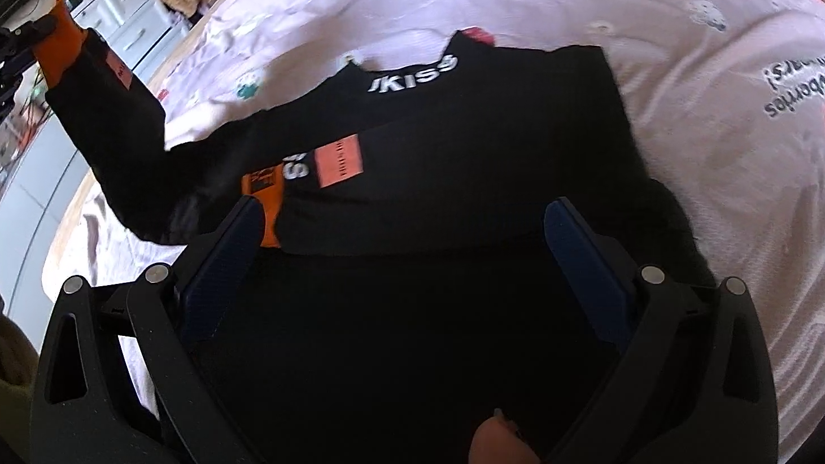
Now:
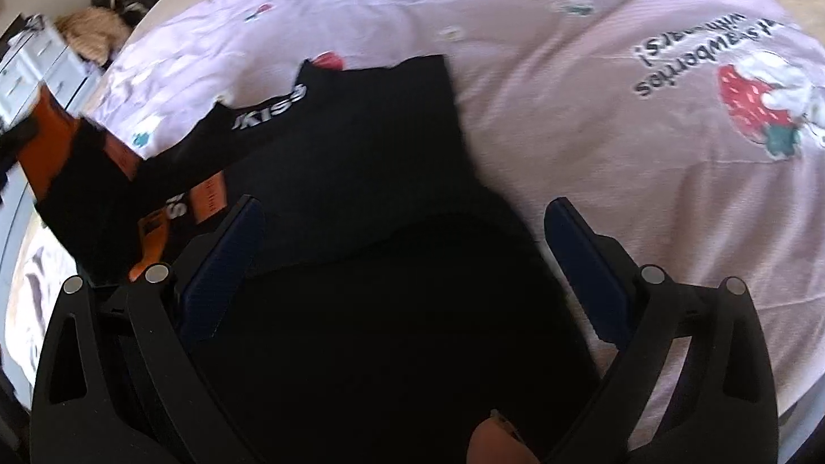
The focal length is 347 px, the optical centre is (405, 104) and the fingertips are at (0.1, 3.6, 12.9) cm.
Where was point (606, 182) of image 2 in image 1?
[746, 190]
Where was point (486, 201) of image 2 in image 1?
[654, 194]
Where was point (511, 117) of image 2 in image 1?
[667, 118]
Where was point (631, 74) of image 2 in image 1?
[762, 95]
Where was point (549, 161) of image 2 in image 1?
[699, 164]
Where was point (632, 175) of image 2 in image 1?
[764, 187]
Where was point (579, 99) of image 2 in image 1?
[721, 110]
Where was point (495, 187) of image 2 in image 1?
[660, 182]
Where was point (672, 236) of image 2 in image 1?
[791, 247]
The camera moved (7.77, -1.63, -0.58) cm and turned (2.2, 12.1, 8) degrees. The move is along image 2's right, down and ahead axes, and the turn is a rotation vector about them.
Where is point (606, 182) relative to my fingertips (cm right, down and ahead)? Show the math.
Same point in image 1: (746, 190)
Lens distortion: too large to triangulate
Depth ~ 20.2 cm
Right of the camera ~ 13.6 cm
Down from the camera ~ 5.3 cm
From the fingertips = (right, down, depth) - fingertips = (13.6, 5.3, 20.2) - (0.1, 3.6, 12.9) = (13.5, 1.7, 7.3) cm
Between the fingers? no
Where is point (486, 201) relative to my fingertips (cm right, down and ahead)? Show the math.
Same point in image 1: (654, 194)
Lens distortion: too large to triangulate
Depth ~ 21.0 cm
Right of the camera ~ 5.2 cm
Down from the camera ~ 6.2 cm
From the fingertips = (right, down, depth) - fingertips = (5.2, 6.2, 21.0) - (0.1, 3.6, 12.9) = (5.1, 2.6, 8.1) cm
Between the fingers? no
